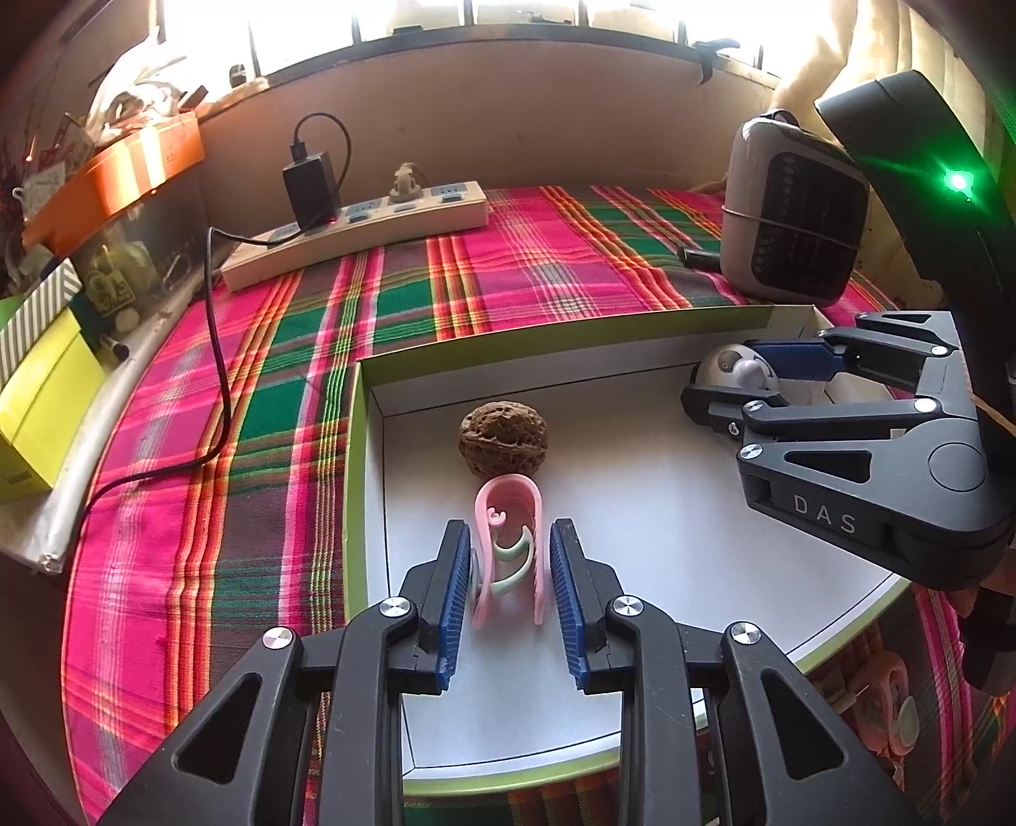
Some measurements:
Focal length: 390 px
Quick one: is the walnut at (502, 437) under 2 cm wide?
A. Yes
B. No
B
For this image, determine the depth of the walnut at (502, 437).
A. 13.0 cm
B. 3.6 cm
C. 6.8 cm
A
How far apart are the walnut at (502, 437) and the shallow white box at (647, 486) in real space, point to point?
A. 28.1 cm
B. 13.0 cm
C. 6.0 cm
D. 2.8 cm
C
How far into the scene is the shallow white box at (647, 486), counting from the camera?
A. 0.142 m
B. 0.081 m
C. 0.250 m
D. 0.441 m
A
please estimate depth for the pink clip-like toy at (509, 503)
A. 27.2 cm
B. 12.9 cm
B
